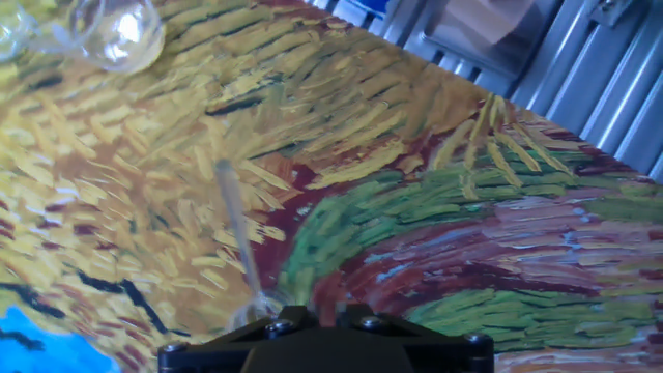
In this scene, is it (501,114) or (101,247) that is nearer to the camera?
(501,114)

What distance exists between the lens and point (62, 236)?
497 millimetres

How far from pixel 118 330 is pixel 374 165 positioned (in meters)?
0.32

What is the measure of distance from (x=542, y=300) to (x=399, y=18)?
317mm

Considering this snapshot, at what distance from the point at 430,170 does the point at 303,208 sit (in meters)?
0.14

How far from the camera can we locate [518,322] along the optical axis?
1.556 ft

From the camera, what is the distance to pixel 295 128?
18.79 inches

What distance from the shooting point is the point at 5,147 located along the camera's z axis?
19.50 inches

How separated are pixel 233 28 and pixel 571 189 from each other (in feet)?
1.22

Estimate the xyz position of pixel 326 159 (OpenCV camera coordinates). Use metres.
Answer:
(-0.008, -0.024, 0.477)

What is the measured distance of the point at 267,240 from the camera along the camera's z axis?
1.591ft

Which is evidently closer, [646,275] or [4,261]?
[646,275]

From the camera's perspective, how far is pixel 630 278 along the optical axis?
465 millimetres

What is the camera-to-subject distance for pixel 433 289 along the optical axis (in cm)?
47.7

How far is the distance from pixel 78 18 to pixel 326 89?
0.847 ft

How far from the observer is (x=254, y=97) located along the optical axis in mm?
478

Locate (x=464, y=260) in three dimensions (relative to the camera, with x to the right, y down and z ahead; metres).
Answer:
(0.131, 0.079, 0.473)

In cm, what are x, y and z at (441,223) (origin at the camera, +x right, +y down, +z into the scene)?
(10.8, 4.1, 47.3)

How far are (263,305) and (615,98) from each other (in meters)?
0.41

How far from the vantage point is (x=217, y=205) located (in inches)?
19.13
